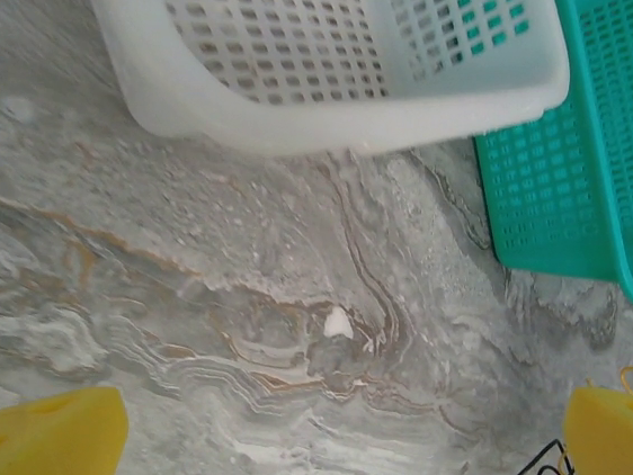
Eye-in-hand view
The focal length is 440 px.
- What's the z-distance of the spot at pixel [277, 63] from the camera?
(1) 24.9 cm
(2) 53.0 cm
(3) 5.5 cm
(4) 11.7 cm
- (1)
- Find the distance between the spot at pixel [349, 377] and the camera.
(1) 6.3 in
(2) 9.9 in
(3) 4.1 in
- (2)
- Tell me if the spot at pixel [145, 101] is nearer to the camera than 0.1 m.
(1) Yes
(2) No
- (2)
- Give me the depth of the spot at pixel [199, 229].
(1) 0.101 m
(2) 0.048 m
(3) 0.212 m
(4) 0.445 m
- (3)
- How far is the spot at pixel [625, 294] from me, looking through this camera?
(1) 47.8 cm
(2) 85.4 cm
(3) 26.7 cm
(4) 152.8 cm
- (3)
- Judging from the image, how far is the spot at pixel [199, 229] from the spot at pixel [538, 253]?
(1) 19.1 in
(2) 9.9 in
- (2)
